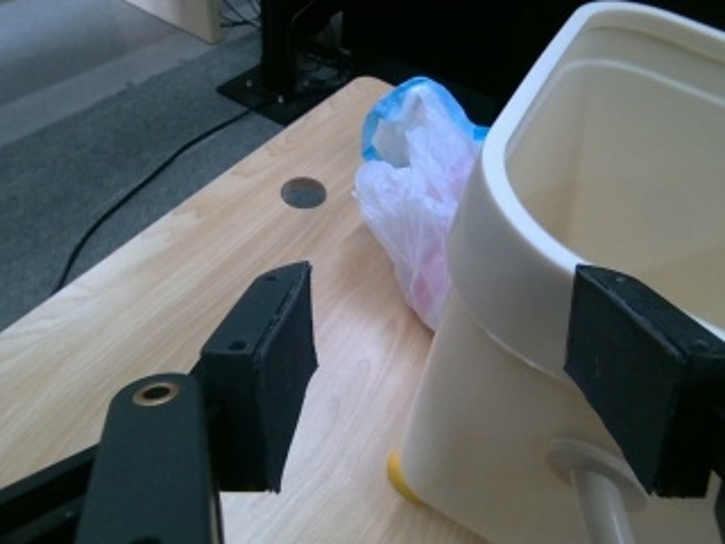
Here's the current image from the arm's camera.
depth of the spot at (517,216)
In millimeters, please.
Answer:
Approximately 96 millimeters.
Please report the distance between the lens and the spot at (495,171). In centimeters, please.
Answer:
I'd say 10.7 centimeters.
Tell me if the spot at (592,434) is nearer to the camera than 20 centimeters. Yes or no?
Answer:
yes
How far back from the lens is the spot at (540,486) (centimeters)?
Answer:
It's about 18.8 centimeters away.
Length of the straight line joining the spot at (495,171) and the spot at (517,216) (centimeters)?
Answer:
I get 1.6 centimeters.
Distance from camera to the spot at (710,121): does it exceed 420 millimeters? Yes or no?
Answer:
no
